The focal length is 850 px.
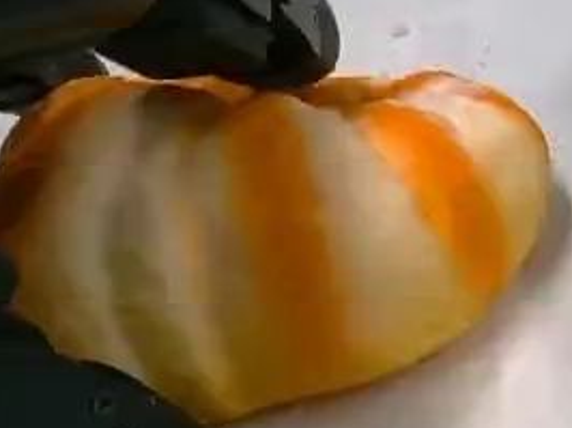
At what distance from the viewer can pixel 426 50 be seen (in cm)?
22.2

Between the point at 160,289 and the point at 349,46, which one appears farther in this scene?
the point at 349,46

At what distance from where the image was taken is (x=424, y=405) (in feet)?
0.45

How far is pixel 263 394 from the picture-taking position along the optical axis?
136 mm

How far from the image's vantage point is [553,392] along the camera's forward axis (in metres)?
0.13

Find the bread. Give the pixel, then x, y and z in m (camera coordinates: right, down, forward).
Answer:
[282,237], at (-0.001, 0.004, 0.131)

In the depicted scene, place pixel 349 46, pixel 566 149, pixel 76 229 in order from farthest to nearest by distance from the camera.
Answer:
pixel 349 46 → pixel 566 149 → pixel 76 229

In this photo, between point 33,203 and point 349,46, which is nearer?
point 33,203

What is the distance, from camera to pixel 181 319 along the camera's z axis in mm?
129

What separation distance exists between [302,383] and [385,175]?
0.117 feet

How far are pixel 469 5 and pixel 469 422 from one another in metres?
0.14

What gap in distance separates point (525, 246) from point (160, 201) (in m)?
0.06

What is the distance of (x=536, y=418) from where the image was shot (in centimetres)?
13.1

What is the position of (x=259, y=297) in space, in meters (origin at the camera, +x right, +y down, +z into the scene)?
(-0.004, 0.013, 0.132)

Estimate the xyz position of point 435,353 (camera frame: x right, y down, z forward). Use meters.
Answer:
(0.024, 0.023, 0.144)

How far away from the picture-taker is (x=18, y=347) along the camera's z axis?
9.4 centimetres

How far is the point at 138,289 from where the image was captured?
0.13 meters

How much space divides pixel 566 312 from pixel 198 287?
61mm
